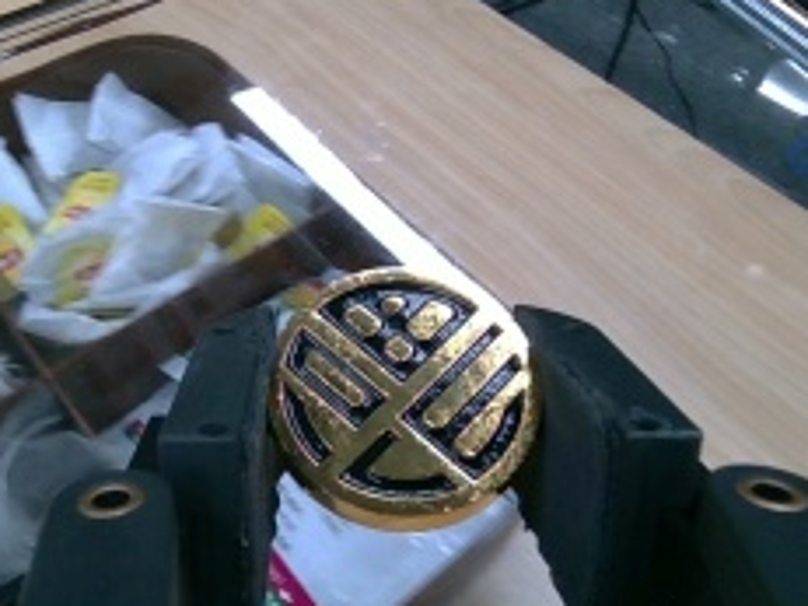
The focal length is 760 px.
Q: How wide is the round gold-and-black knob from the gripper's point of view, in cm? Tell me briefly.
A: 3.2 cm
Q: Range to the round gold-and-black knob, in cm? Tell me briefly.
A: Approximately 9.0 cm.
